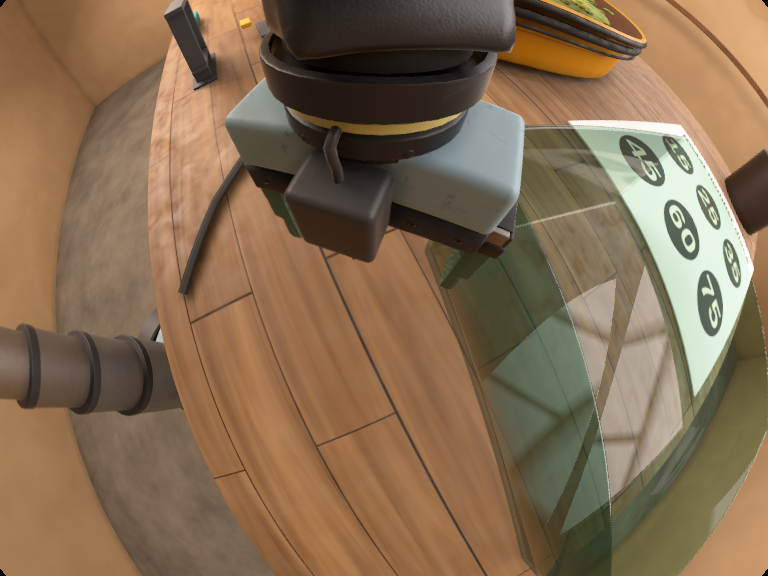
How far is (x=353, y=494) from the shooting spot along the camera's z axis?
0.241 meters

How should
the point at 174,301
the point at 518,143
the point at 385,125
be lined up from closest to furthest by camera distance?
the point at 385,125
the point at 518,143
the point at 174,301

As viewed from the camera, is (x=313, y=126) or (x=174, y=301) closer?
(x=313, y=126)

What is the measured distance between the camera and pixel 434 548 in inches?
8.79

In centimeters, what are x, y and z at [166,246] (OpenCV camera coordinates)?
(-29.2, -5.6, 30.5)

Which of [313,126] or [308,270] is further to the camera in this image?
[308,270]

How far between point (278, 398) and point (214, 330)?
0.106 m

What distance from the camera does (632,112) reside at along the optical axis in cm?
44.9

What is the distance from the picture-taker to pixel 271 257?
0.305m

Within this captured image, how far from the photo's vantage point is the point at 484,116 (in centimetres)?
8.8

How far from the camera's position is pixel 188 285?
28.7 cm

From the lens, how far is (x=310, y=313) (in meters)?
0.291

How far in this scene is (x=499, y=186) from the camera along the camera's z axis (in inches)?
3.10

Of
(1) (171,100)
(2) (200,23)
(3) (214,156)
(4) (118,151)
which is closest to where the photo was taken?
(3) (214,156)

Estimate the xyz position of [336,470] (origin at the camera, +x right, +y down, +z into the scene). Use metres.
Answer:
(-0.048, 0.186, 0.248)

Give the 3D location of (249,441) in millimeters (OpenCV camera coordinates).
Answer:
(-143, 163, 251)

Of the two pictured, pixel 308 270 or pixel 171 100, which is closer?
pixel 308 270

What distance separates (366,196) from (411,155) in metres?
0.018

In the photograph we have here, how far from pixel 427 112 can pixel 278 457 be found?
1.028 feet

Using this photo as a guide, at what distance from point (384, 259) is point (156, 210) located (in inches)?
13.70

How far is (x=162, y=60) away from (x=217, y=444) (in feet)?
11.878

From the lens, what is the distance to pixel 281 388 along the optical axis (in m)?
0.269

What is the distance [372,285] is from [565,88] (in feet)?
2.022
